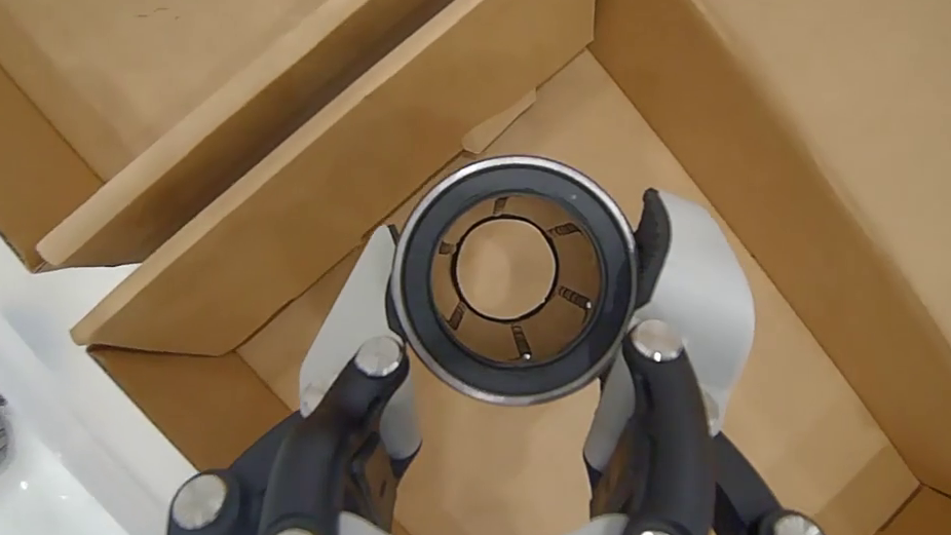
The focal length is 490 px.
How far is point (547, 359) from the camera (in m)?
0.103
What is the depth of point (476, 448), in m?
0.216
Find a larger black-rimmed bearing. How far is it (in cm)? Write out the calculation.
Location: (542, 350)
Opposite edges: (495, 401), (534, 157)
Apparent size = √((534 - 495)² + (401 - 157)²) = 247 px
True size ≈ 5.3 cm
Depth = focal length × true size / apparent size = 490 × 5.3 / 247 = 10.5 cm
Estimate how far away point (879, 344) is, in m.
0.188
